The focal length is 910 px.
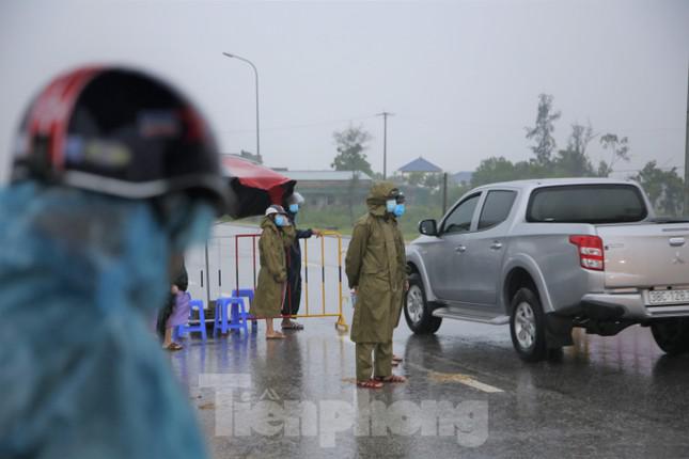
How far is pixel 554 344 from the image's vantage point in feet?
29.2

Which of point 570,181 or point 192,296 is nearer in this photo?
point 570,181

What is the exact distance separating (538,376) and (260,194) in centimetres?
433

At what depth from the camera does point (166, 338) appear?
33.7ft

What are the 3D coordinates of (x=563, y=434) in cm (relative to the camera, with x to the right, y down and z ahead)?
(150, 141, 623)

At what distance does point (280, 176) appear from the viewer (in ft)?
37.0

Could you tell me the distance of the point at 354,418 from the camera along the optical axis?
678cm

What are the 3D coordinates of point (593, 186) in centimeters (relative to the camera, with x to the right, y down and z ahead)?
(268, -47, 977)

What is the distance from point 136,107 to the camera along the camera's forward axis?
126 cm

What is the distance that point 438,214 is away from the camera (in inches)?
2579

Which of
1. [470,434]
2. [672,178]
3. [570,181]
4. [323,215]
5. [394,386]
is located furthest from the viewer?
[323,215]

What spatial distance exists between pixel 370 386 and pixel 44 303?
6.89m

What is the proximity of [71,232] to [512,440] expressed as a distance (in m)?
5.33

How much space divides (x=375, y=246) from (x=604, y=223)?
9.27 feet

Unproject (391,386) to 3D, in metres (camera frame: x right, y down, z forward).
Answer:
(0.41, 1.39, 7.98)

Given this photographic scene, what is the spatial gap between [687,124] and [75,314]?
65.1 ft

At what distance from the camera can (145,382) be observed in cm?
122

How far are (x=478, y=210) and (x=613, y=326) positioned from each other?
227 cm

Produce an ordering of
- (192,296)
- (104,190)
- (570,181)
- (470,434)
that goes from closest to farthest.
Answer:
(104,190), (470,434), (570,181), (192,296)

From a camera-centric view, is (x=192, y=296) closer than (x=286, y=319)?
No

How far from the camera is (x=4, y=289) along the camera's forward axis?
3.90 feet

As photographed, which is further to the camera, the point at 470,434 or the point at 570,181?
the point at 570,181

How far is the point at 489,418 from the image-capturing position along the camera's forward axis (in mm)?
6723
